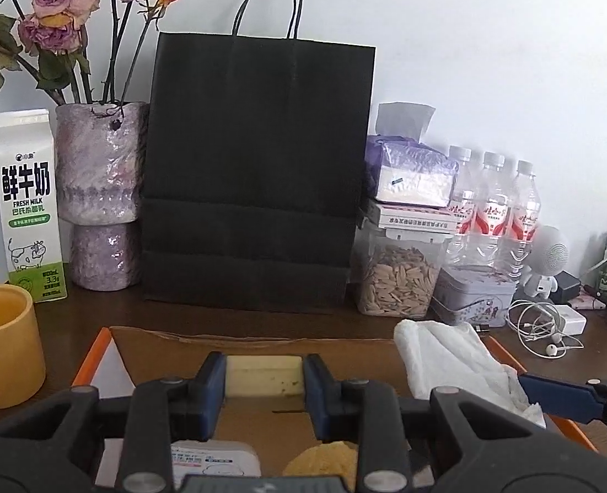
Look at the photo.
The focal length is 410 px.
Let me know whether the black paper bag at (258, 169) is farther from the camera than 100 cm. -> no
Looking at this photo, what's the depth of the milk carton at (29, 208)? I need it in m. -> Its depth is about 0.389 m.
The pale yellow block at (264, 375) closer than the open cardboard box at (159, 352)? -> yes
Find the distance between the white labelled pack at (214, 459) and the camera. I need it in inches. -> The white labelled pack at (214, 459) sits about 7.8 in away.
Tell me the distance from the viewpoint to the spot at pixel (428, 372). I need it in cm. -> I'd say 18.7 cm.
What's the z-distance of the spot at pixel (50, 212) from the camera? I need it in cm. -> Roughly 40.9 cm from the viewpoint.
